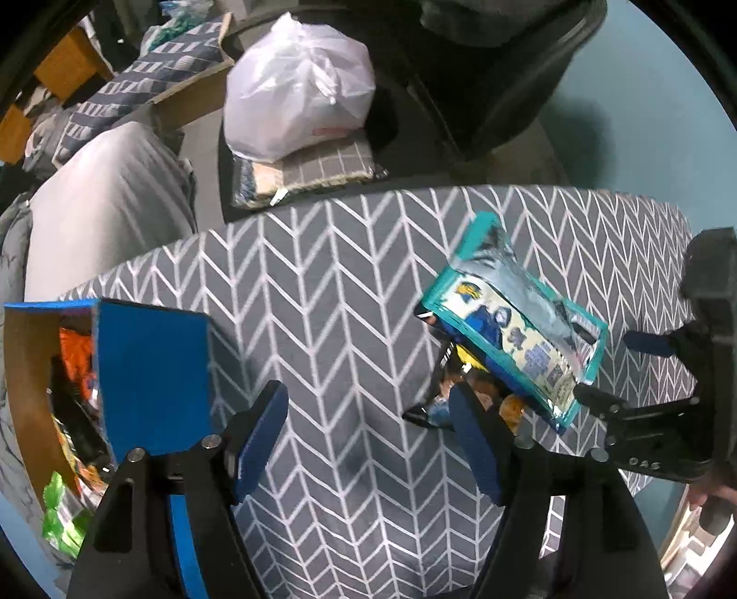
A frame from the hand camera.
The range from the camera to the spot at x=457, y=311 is one hundred sixty-six millimetres.
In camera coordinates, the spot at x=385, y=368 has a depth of one hundred ninety-one millimetres.
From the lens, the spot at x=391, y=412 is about one hundred eighty-eight millimetres away.
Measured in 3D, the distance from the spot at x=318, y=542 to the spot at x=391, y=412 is one hundred thirty-seven millimetres.
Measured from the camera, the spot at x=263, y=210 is three hundred eighty-two millimetres away.
